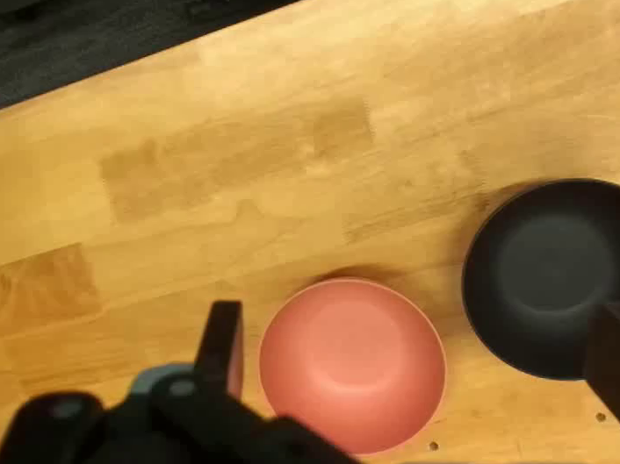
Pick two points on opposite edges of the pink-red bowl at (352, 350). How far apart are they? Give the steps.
True size ≈ 17.3 cm
Edge pixels: (273, 318), (437, 407)
Size in pixels = √((437 − 273)² + (407 − 318)²) = 187 px
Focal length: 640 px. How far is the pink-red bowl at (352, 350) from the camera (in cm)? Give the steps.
Distance from the camera = focal length × true size / size in pixels = 640 × 17.3 / 187 = 59.2 cm
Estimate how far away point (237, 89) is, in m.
0.596
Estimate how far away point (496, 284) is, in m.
0.588
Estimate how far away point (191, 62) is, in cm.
59.8
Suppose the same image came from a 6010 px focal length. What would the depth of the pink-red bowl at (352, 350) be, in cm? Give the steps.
Distance from the camera = focal length × true size / size in pixels = 6010 × 17.3 / 187 = 556.0 cm
